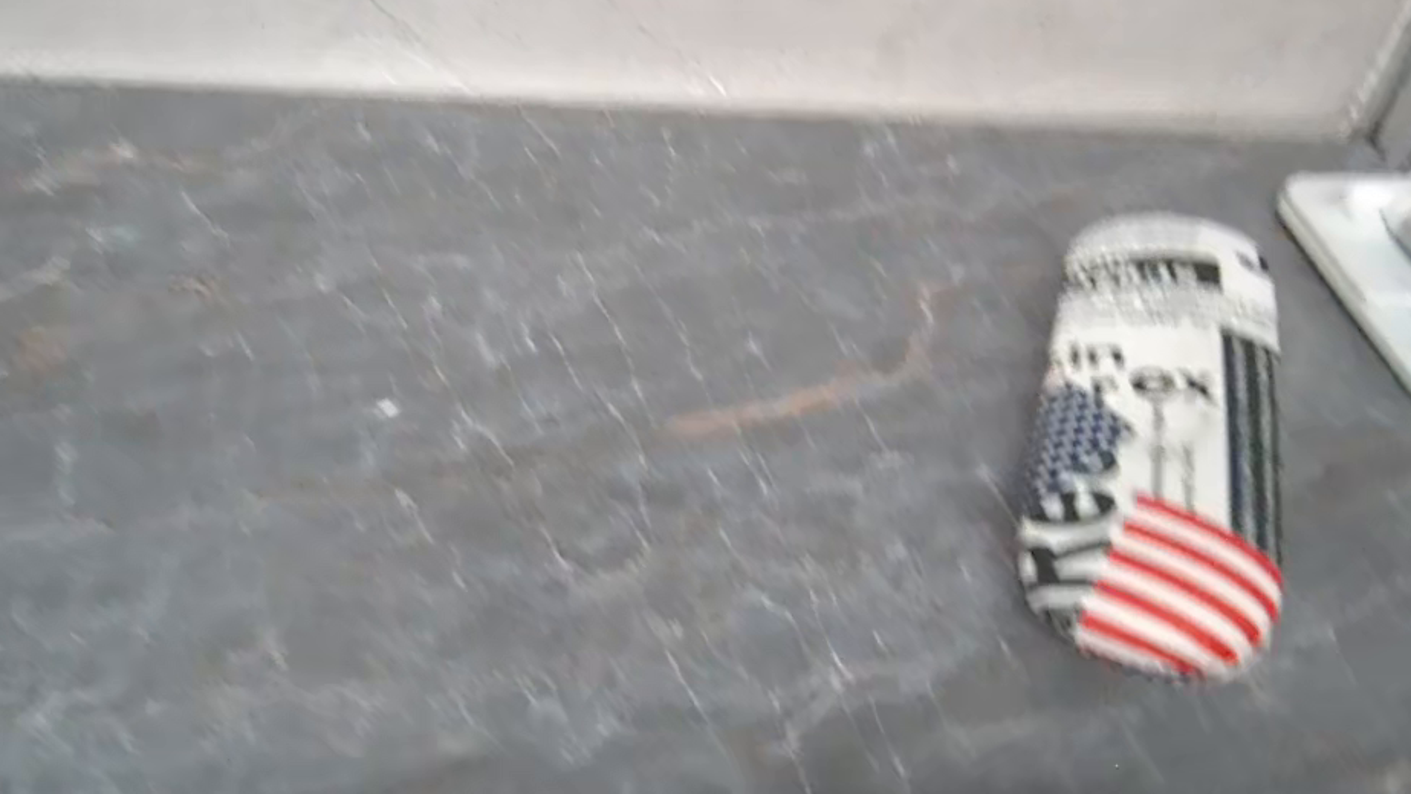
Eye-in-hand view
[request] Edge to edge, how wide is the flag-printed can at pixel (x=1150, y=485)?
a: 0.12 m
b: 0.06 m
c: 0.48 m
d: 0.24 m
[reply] b
